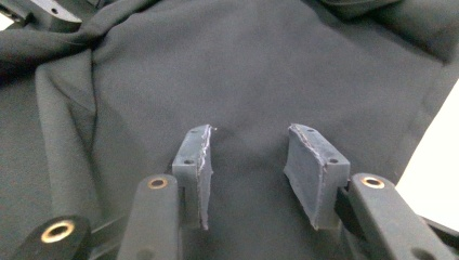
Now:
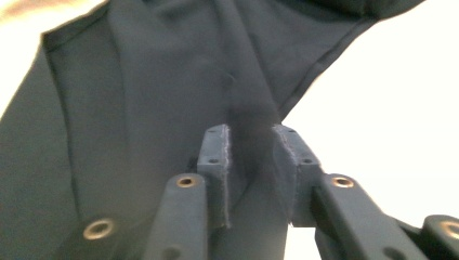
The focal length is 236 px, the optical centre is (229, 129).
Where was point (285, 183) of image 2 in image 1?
on the gripper
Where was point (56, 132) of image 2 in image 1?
out of view
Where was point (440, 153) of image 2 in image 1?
out of view
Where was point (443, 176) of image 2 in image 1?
out of view
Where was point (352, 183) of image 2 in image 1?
on the gripper
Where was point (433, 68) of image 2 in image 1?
out of view
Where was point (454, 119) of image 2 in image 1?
out of view
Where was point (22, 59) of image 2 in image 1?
out of view
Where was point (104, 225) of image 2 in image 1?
on the gripper
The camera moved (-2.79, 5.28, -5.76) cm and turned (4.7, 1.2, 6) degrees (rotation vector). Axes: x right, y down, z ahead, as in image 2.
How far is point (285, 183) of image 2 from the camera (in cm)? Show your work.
Same point in image 1: it moves with the camera, so can't triangulate
Estimated depth ≈ 8.7 cm
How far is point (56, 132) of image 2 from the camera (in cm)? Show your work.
Same point in image 1: out of view, so can't triangulate
Estimated depth ≈ 17.0 cm
